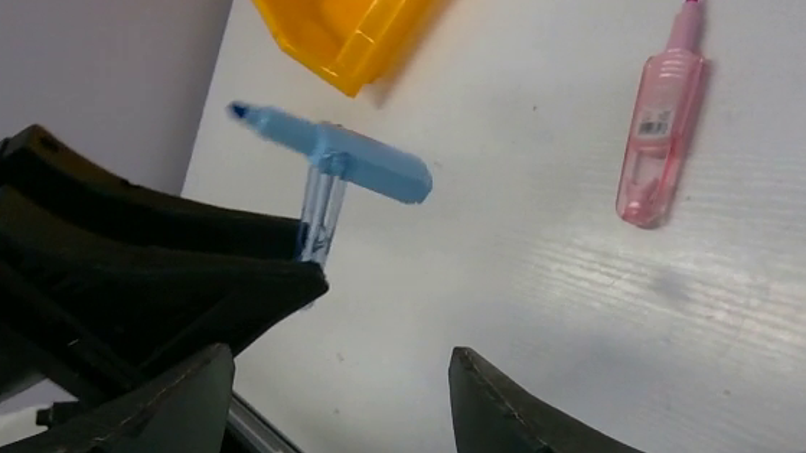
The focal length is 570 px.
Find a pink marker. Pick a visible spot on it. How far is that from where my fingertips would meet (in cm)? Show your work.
Where the fingertips would meet: at (338, 360), depth ≈ 14.9 cm
Pink marker: at (672, 74), depth ≈ 26.6 cm
Ahead = object depth - fingertip depth = 26.6 - 14.9 = 11.7 cm
Right of the fingertips ≈ 15.4 cm
Down from the fingertips ≈ -12.0 cm
Straight-line distance = sqrt(ahead^2 + right^2 + down^2) = sqrt(11.7^2 + 15.4^2 + (-12.0)^2) = 22.8 cm
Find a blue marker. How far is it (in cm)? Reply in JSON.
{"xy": [342, 155], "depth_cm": 19.5}
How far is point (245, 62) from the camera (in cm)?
64.7
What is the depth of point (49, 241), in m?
0.179
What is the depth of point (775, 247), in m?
0.233
